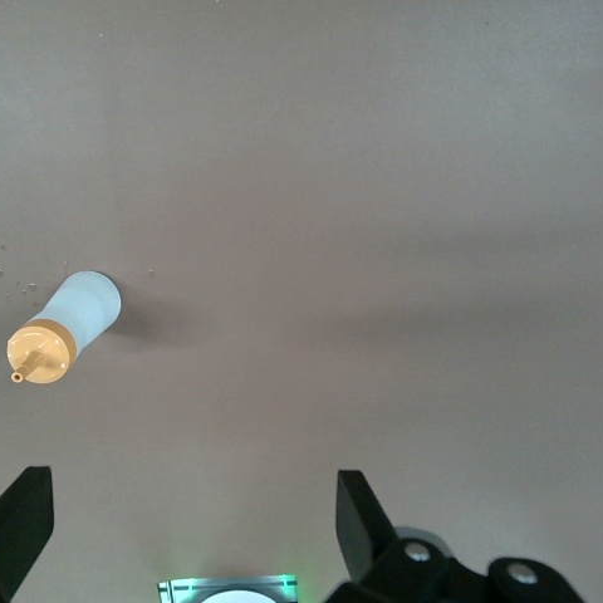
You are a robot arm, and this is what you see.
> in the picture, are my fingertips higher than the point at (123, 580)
yes
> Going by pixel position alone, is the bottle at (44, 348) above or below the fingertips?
above
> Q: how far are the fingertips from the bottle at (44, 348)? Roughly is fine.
11 inches
